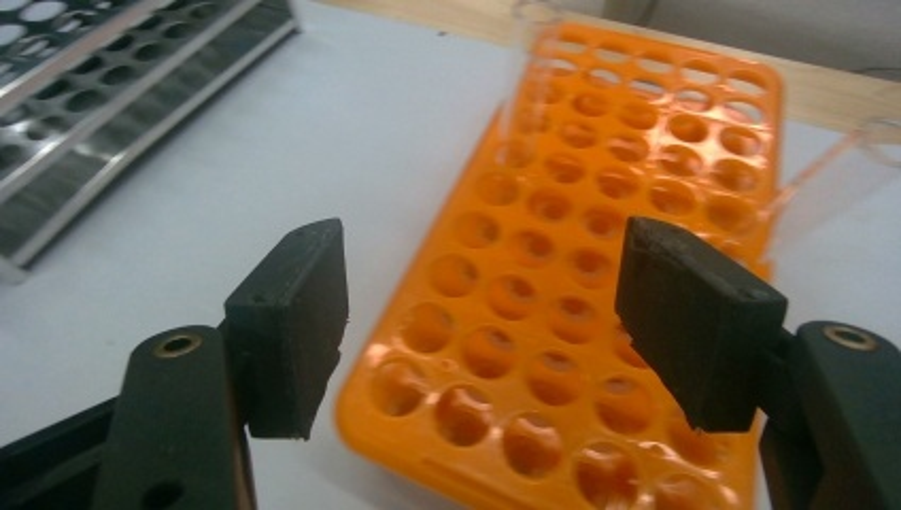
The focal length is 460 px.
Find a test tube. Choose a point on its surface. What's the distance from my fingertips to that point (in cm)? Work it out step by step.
Where the fingertips would meet: pixel (486, 281), depth ≈ 11.2 cm
Test tube: pixel (859, 164), depth ≈ 11.4 cm
Ahead = object depth - fingertip depth = 11.4 - 11.2 = 0.2 cm
Right of the fingertips ≈ 9.3 cm
Down from the fingertips ≈ -2.9 cm
Total distance = √(ahead² + right² + down²) = √(0.2² + 9.3² + (-2.9)²) = 9.7 cm
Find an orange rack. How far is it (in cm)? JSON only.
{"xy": [504, 400], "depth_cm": 14.4}
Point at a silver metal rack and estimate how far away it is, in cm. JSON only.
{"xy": [113, 64], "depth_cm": 25.1}
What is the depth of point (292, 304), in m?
0.07
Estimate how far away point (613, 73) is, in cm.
23.5
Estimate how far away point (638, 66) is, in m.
0.24
